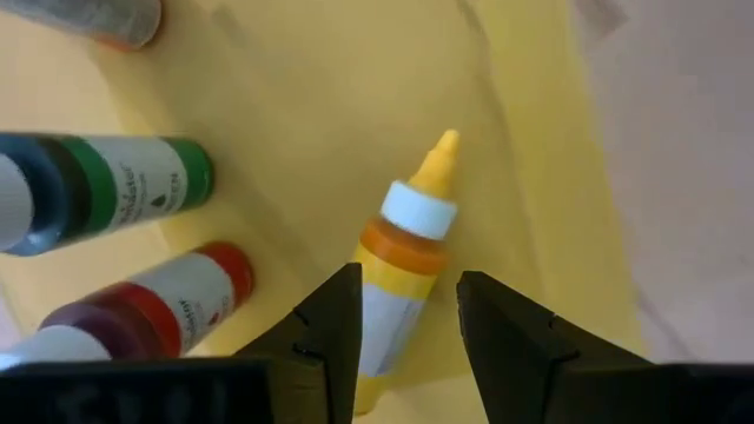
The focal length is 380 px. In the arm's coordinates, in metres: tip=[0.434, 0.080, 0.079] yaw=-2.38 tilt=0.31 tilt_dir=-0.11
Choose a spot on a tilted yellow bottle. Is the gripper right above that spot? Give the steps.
Tilted yellow bottle: pixel (401, 265)
Where the gripper would land: (425, 256)
Error right in the image: about -0.009 m
Error up in the image: about -0.002 m
Image right, in the arm's axes = (cos(yaw), sin(yaw)) = (cos(-2.38), sin(-2.38)) = (-0.724, -0.690)
Image up, in the arm's axes = (-sin(yaw), cos(yaw)) = (0.690, -0.724)
Move = error right * image right + error up * image up = -0.009 * (-0.724, -0.690) + (-0.002) * (0.690, -0.724) = (0.005, 0.008) m
Target = tip + move = (0.434, 0.080) + (0.005, 0.008) = (0.439, 0.088) m
Distance to move = sqrt(0.005^2 + 0.008^2) = 0.009 m
Lined up (within 0.02 m)? 0.009 < 0.02, so yes
